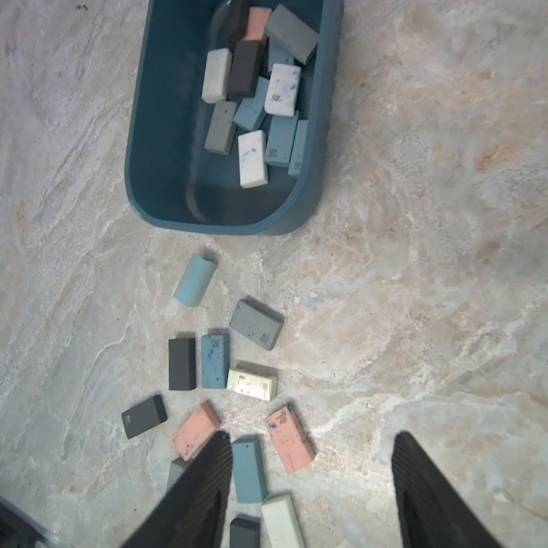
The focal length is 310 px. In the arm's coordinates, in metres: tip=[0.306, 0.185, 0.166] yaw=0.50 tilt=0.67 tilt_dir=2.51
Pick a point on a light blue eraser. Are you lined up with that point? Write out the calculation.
Light blue eraser: at (201, 267)
Spot straight below the gripper: (378, 371)
Gap right in the picture ~ -0.158 m
Gap up in the picture ~ 0.080 m
Picture right, in the arm's axes = (cos(yaw), sin(yaw)) = (cos(0.50), sin(0.50)) = (0.878, 0.479)
Picture up, in the arm's axes = (-sin(yaw), cos(yaw)) = (-0.479, 0.878)
Move = gap right * picture right + gap up * picture up = -0.158 * (0.878, 0.479) + 0.080 * (-0.479, 0.878) = (-0.177, -0.005) m
New position = tip + move = (0.306, 0.185) + (-0.177, -0.005) = (0.129, 0.180) m
Distance to move = sqrt((-0.177)**2 + (-0.005)**2) = 0.177 m
Lined up (within 0.02 m)? 0.177 >= 0.02, so no
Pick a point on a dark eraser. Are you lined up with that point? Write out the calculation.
Dark eraser: at (143, 415)
Spot straight below the gripper: (378, 371)
Gap right in the picture ~ -0.223 m
Gap up in the picture ~ -0.050 m
Picture right, in the arm's axes = (cos(yaw), sin(yaw)) = (cos(0.50), sin(0.50)) = (0.878, 0.479)
Picture up, in the arm's axes = (-sin(yaw), cos(yaw)) = (-0.479, 0.878)
Move = gap right * picture right + gap up * picture up = -0.223 * (0.878, 0.479) + (-0.050) * (-0.479, 0.878) = (-0.172, -0.151) m
New position = tip + move = (0.306, 0.185) + (-0.172, -0.151) = (0.134, 0.034) m
Distance to move = sqrt((-0.172)**2 + (-0.151)**2) = 0.229 m
Lined up (within 0.02 m)? 0.229 >= 0.02, so no
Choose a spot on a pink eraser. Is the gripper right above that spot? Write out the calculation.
Pink eraser: at (295, 451)
Spot straight below the gripper: (378, 371)
Gap right in the picture ~ -0.065 m
Gap up in the picture ~ -0.061 m
Picture right, in the arm's axes = (cos(yaw), sin(yaw)) = (cos(0.50), sin(0.50)) = (0.878, 0.479)
Picture up, in the arm's axes = (-sin(yaw), cos(yaw)) = (-0.479, 0.878)
Move = gap right * picture right + gap up * picture up = -0.065 * (0.878, 0.479) + (-0.061) * (-0.479, 0.878) = (-0.028, -0.085) m
New position = tip + move = (0.306, 0.185) + (-0.028, -0.085) = (0.278, 0.100) m
Distance to move = sqrt((-0.028)**2 + (-0.085)**2) = 0.089 m
Lined up (within 0.02 m)? 0.089 >= 0.02, so no
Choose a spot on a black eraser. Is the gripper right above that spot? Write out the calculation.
Black eraser: at (250, 48)
Spot straight below the gripper: (378, 371)
Gap right in the picture ~ -0.104 m
Gap up in the picture ~ 0.261 m
Picture right, in the arm's axes = (cos(yaw), sin(yaw)) = (cos(0.50), sin(0.50)) = (0.878, 0.479)
Picture up, in the arm's axes = (-sin(yaw), cos(yaw)) = (-0.479, 0.878)
Move = gap right * picture right + gap up * picture up = -0.104 * (0.878, 0.479) + 0.261 * (-0.479, 0.878) = (-0.216, 0.179) m
New position = tip + move = (0.306, 0.185) + (-0.216, 0.179) = (0.090, 0.364) m
Distance to move = sqrt((-0.216)**2 + 0.179**2) = 0.281 m
Lined up (within 0.02 m)? 0.281 >= 0.02, so no
